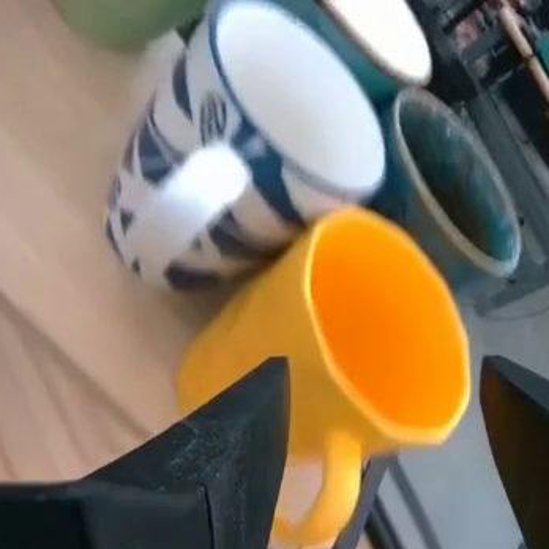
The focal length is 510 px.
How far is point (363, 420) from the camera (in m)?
0.158
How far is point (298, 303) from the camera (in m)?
0.161
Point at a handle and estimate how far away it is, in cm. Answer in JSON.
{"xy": [327, 518], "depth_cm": 15.9}
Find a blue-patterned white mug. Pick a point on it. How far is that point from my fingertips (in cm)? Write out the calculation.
Where the fingertips would meet: pixel (392, 373), depth ~ 10.9 cm
Blue-patterned white mug: pixel (261, 93), depth ~ 16.8 cm
Forward = object depth - fingertip depth = 16.8 - 10.9 = 5.9 cm
Right of the fingertips ~ -3.8 cm
Down from the fingertips ~ -8.2 cm
Distance = sqrt(forward**2 + right**2 + down**2) = sqrt(5.9**2 + (-3.8)**2 + (-8.2)**2) = 10.8 cm
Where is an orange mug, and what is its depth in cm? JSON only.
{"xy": [349, 308], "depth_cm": 23.1}
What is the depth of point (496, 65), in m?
2.554
